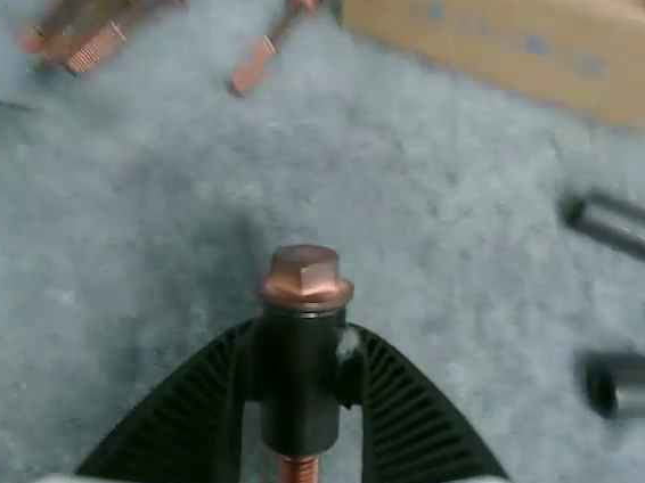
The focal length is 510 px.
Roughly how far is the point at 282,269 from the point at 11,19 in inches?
9.35

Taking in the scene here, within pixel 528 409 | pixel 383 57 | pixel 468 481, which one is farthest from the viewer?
pixel 383 57

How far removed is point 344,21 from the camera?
0.238 m

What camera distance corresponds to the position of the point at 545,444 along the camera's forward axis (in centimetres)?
16.0

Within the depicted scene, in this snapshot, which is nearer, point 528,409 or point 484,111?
point 528,409

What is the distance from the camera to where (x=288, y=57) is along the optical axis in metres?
0.248

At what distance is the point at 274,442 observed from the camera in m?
0.116

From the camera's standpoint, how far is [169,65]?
0.244 meters

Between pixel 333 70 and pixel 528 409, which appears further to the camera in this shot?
pixel 333 70

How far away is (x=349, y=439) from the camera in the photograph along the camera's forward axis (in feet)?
0.522

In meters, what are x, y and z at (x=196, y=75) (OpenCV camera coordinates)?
(-0.059, -0.077, 0.241)

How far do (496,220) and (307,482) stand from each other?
0.414 ft

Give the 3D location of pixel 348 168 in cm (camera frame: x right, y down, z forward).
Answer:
(1.1, -3.1, 21.4)

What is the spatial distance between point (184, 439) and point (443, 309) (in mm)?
116

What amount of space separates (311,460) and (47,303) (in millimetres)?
117

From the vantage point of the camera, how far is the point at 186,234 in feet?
0.647

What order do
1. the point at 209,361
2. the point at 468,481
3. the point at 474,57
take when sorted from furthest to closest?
the point at 474,57, the point at 209,361, the point at 468,481

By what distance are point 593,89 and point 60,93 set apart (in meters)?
0.231

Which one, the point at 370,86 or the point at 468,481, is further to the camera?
the point at 370,86

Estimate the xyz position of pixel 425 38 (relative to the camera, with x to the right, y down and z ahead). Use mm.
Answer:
(46, -91, 228)

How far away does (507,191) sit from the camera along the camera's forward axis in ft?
0.685

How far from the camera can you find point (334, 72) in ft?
0.799

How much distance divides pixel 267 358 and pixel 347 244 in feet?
0.289
